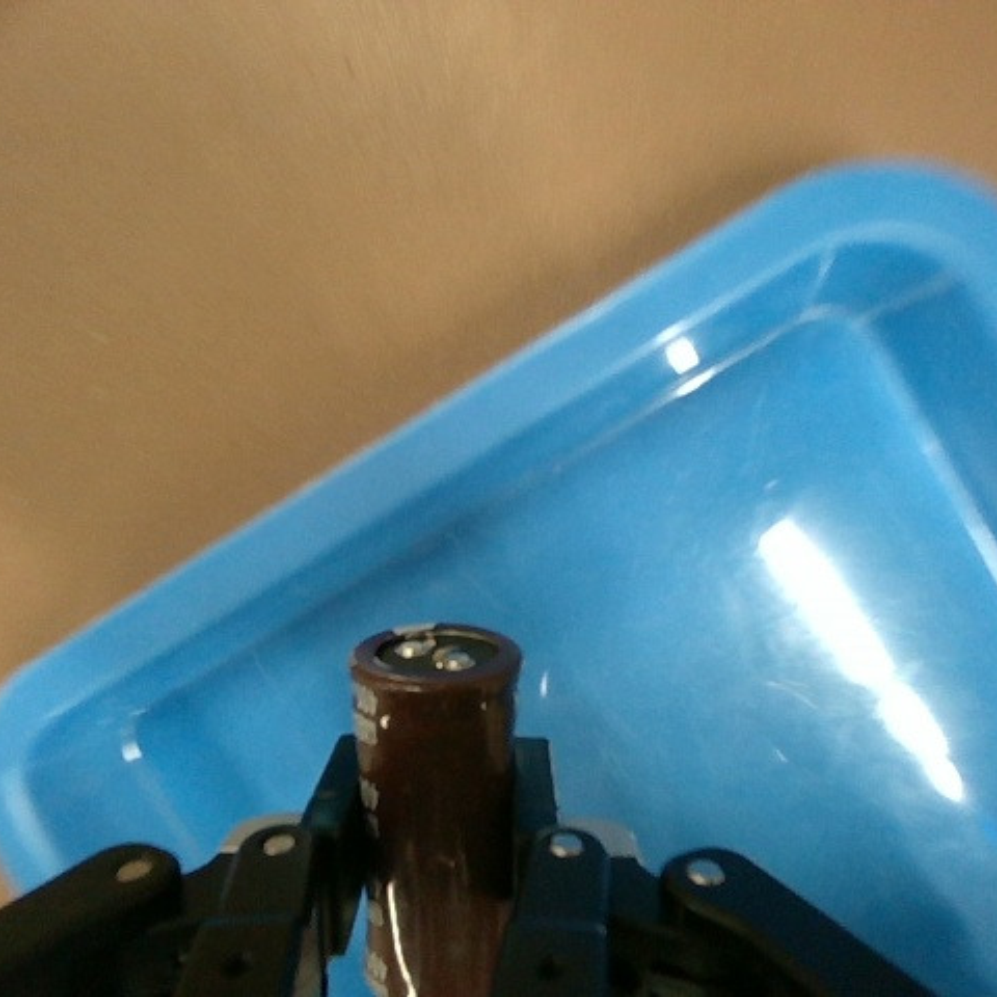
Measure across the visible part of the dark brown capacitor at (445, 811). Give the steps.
Actual span ≈ 2.3 cm
Edges: (366, 811), (509, 811)
Apparent span = 509 - 366 = 143 px
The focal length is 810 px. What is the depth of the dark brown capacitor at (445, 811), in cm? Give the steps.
Distance from the camera = focal length · actual span / apparent span = 810 · 2.3 / 143 = 13.0 cm
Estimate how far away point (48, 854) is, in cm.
19.0
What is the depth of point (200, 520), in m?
0.20
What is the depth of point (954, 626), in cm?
18.5
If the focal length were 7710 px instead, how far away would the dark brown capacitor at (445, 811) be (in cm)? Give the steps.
Distance from the camera = focal length · actual span / apparent span = 7710 · 2.3 / 143 = 124.0 cm
